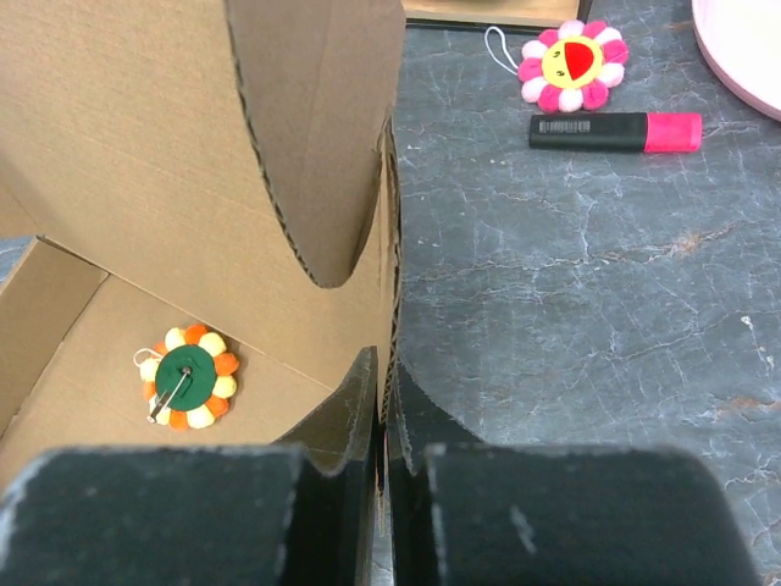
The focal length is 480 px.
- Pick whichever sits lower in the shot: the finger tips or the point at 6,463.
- the point at 6,463
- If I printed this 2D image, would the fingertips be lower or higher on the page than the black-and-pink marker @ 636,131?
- lower
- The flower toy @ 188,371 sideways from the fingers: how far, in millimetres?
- 124 millimetres to the left
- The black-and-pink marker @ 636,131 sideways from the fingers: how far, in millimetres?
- 163 millimetres to the right
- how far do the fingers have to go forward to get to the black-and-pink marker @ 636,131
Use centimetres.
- 19.6 centimetres
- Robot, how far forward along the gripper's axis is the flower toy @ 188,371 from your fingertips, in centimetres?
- 7.8 centimetres
